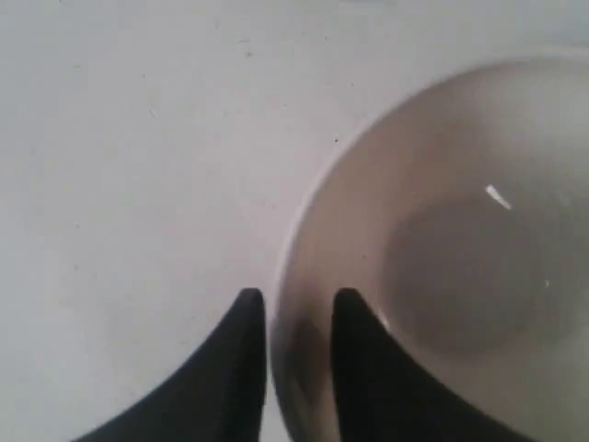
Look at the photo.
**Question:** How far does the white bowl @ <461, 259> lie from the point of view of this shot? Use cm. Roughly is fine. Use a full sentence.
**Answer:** The camera is separated from the white bowl @ <461, 259> by 14 cm.

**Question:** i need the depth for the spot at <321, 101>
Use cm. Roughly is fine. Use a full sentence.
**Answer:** The estimated depth of the spot at <321, 101> from the camera is 15 cm.

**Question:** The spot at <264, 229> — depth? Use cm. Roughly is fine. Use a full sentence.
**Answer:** The depth at the spot at <264, 229> is 15 cm.

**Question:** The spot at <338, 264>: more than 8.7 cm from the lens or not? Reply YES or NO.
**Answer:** YES

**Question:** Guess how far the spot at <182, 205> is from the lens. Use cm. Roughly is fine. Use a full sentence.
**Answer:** Seen from the camera, the spot at <182, 205> lies at a depth of 14 cm.

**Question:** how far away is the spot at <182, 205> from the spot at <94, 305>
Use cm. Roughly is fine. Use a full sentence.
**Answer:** The distance separating the spot at <94, 305> and the spot at <182, 205> is roughly 4 cm.

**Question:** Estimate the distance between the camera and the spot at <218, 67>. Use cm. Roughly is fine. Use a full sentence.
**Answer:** In camera coordinates, the spot at <218, 67> has a depth of 15 cm.

